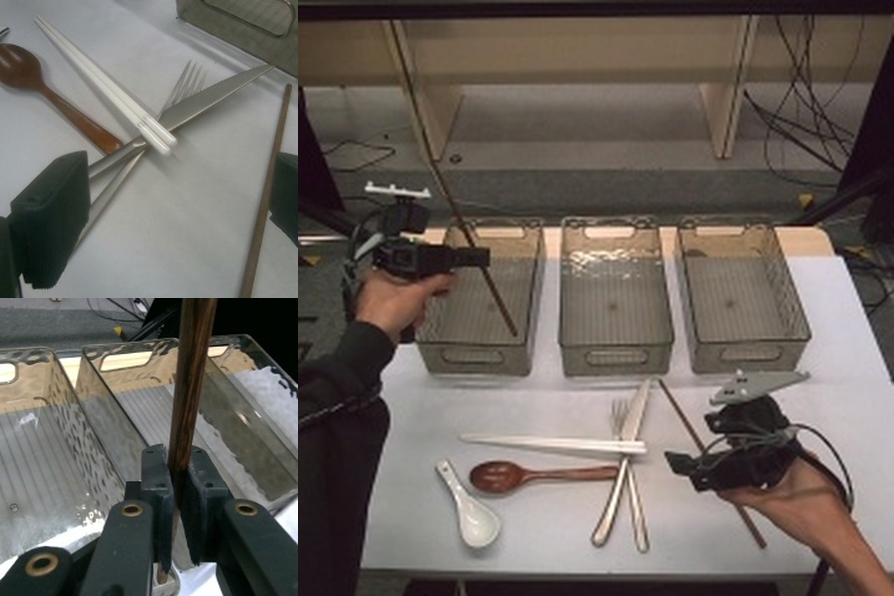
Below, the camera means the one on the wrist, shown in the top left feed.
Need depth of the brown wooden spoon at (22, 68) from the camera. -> Roughly 0.256 m
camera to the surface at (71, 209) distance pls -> Roughly 0.081 m
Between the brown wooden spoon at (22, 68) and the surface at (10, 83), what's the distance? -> Roughly 0.019 m
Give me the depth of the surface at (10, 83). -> Roughly 0.260 m
